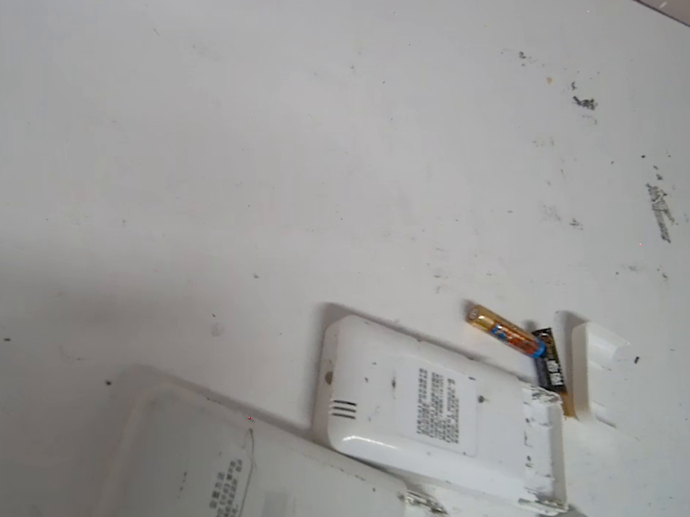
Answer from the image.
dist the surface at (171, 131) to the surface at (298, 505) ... 15.1 centimeters
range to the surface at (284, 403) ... 19.0 centimeters
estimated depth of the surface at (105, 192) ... 18.1 centimeters
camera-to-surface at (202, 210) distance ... 20.2 centimeters
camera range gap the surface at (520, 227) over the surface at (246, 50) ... 6.6 centimeters
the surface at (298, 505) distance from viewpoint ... 16.1 centimeters
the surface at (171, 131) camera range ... 20.8 centimeters
